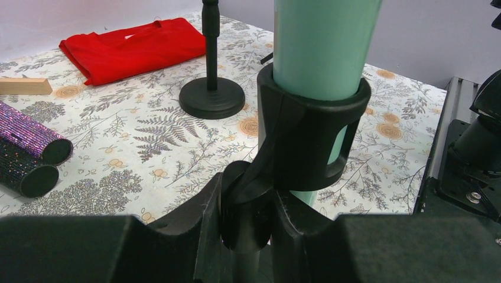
1. Checking alignment with the thin black stand post near (x=211, y=95): does the arm go left or right? Tell me briefly.
Confirmed: left.
2. In gripper-forward terms, how far away is the thin black stand post near (x=211, y=95) from the tips (millimeters)? Tell me briefly.
241 mm.
3. Is the purple glittery microphone near (x=46, y=144) leftward or rightward of the gripper? Tell me briefly.
left
4. What's the depth to the purple glittery microphone near (x=46, y=144) (millimeters)? Tell me briefly.
285 mm from the camera.
